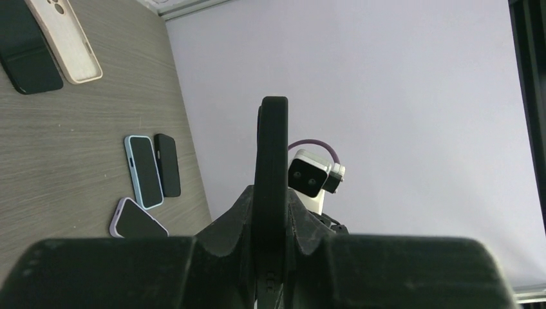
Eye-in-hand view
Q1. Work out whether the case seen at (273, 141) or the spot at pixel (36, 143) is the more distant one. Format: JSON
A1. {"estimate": "spot at pixel (36, 143)"}

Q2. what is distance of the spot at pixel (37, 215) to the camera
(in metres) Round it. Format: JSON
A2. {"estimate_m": 0.36}

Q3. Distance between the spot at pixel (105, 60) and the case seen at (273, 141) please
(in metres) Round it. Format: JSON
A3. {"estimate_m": 0.57}

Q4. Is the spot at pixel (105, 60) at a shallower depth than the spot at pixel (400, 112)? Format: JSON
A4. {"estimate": true}

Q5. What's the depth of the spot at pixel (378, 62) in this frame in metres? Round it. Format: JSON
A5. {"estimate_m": 0.78}

